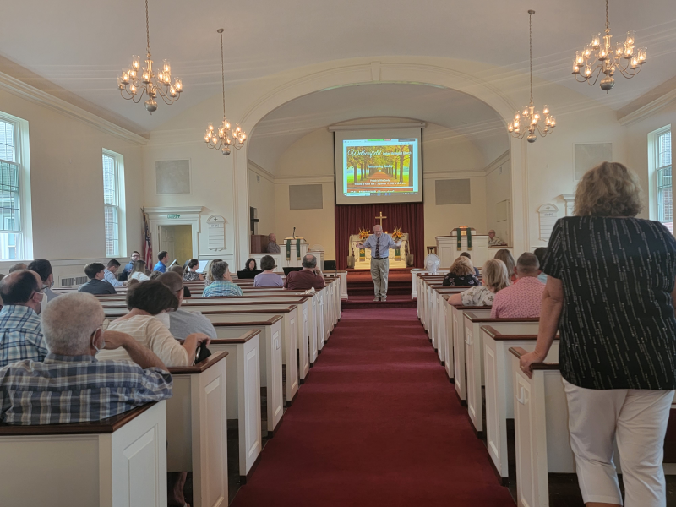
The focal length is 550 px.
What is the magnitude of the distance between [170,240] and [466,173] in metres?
9.24

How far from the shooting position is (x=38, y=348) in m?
2.36

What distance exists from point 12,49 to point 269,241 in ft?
24.2

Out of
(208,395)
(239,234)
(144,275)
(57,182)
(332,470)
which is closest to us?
(208,395)

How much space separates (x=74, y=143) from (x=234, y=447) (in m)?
8.23

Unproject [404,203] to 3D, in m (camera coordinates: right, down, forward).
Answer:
(2.08, -1.57, 17.11)

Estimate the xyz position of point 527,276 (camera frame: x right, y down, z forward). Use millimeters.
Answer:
(1143, 140, 3295)

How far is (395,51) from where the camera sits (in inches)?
465

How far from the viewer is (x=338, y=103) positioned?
48.4 ft

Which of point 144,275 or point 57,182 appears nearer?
point 144,275

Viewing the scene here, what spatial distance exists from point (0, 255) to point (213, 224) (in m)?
5.07

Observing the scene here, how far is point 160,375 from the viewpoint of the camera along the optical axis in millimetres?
1836

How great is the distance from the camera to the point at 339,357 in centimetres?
573

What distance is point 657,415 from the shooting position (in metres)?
1.62

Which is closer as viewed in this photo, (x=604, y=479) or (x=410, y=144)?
(x=604, y=479)

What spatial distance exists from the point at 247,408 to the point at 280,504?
0.51 m

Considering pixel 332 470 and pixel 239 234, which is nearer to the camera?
pixel 332 470

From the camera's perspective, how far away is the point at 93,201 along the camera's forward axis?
33.7 ft

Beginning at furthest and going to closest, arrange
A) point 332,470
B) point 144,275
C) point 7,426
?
1. point 144,275
2. point 332,470
3. point 7,426

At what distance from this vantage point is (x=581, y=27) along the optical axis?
927 cm

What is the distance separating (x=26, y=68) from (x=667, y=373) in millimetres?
9441

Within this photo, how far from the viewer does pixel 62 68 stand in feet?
28.8

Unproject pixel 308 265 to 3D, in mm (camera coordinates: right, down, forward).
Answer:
(-356, 146, 6496)
